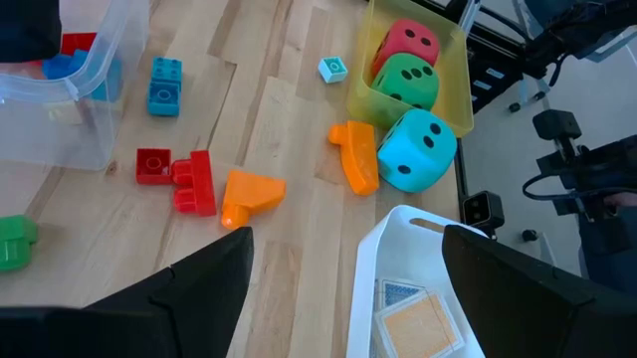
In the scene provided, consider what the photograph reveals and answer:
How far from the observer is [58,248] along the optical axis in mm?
283

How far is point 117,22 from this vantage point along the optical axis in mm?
240

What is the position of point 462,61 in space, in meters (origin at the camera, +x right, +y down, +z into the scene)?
(0.239, -0.205, 0.543)

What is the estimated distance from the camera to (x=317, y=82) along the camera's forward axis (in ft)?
1.600

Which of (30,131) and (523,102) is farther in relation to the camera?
(523,102)

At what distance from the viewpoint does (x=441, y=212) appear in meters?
0.463

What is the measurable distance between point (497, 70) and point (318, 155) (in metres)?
0.553

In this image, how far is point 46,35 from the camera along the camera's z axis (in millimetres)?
211

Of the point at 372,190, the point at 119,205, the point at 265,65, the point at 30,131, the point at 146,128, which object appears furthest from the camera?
the point at 265,65

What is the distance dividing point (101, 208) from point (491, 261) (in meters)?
0.343

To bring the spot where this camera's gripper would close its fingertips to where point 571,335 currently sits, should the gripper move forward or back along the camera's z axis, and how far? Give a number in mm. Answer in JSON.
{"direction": "back", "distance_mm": 51}

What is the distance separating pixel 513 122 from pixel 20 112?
250.5 cm

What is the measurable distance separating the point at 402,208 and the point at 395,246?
7.0 cm

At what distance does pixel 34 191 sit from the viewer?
0.969ft

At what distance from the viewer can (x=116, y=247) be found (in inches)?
11.81

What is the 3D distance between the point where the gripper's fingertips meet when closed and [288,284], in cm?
25.4

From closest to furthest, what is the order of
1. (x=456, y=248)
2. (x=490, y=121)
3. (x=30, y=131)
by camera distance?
(x=456, y=248) < (x=30, y=131) < (x=490, y=121)

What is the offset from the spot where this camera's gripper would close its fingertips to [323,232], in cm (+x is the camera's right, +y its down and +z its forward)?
(-0.7, 4.0, 27.4)

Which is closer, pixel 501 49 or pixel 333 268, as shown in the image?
pixel 333 268

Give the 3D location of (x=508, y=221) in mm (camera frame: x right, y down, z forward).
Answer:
(1014, 213, 1740)

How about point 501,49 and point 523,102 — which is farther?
point 523,102

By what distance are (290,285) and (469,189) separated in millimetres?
325

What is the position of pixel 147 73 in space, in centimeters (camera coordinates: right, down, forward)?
(-21.2, -13.3, 39.1)

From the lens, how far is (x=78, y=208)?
302 mm

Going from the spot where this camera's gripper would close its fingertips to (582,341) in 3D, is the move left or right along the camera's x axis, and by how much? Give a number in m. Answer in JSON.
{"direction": "right", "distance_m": 0.036}

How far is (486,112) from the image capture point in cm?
212.9

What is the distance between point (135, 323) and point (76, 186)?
333 millimetres
